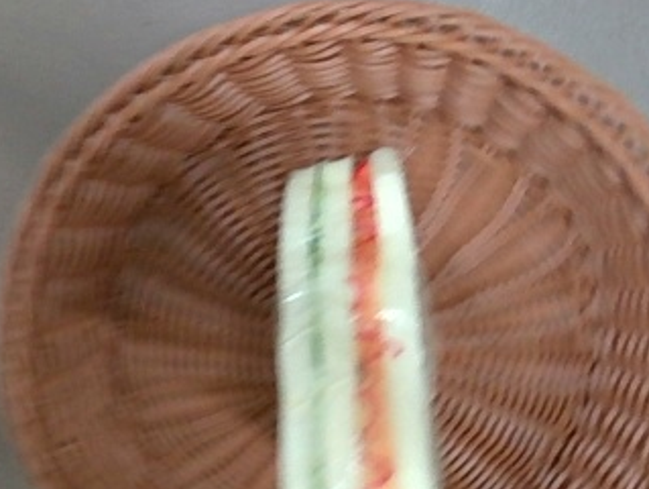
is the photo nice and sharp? no, it's fairly blurry and low in detail.
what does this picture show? it shows a sandwich that seems to be in clear wrap, in a brown wicker basket seen from above.
Say the depth of the sandwich at [352, 371]. (Unit: cm) No need to be exact. 27
What's the distance from my viewpoint to the surface at [509, 318] in cm? No need to be exact. 35
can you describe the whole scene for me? a round, reddish-brown woven basket sits on a plain grey surface. inside it is what looks like a wrapped sandwich with pale bread, a thin green layer and a red-orange layer. the sandwich runs off the bottom edge of the photo.
